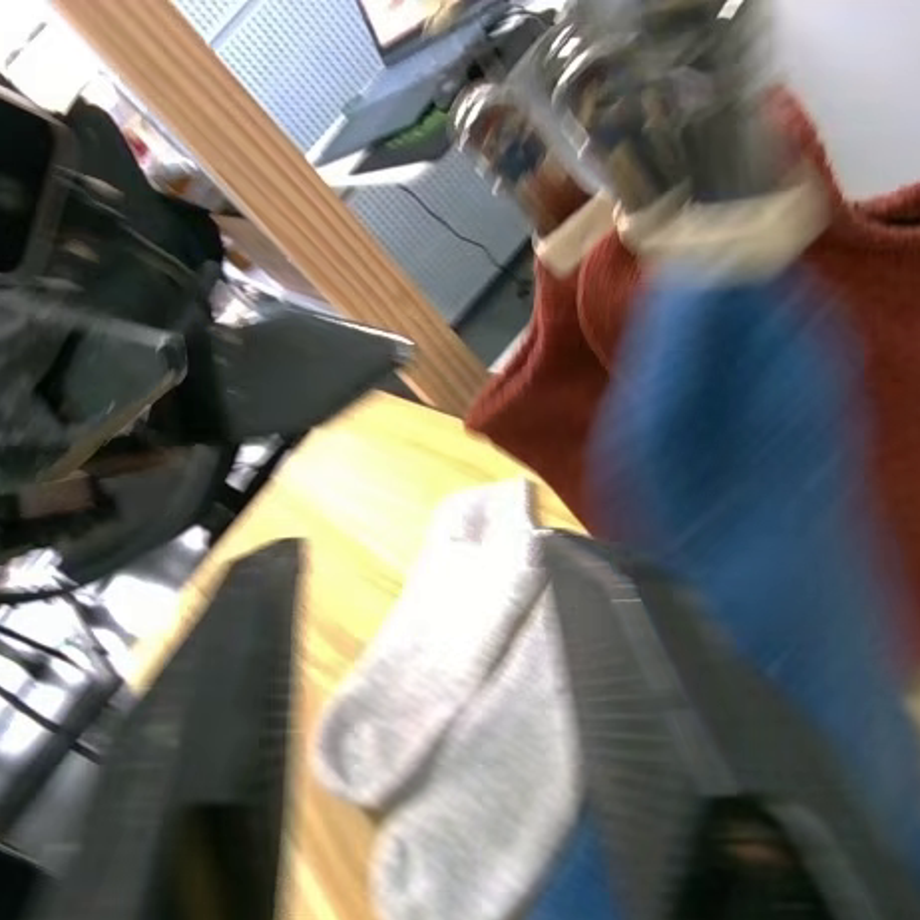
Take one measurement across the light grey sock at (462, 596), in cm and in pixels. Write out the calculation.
Real span ≈ 19.6 cm
Endpoints: (348, 801), (526, 483)
Span in pixels = √((526 − 348)² + (801 − 483)²) = 364 px
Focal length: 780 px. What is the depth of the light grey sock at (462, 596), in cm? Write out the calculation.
Depth = focal length × real span / span in pixels = 780 × 19.6 / 364 = 42.0 cm
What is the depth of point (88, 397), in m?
0.145
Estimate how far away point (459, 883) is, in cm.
32.5
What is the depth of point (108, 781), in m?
0.064
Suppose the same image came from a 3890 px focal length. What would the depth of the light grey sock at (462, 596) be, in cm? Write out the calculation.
Depth = focal length × real span / span in pixels = 3890 × 19.6 / 364 = 209.5 cm
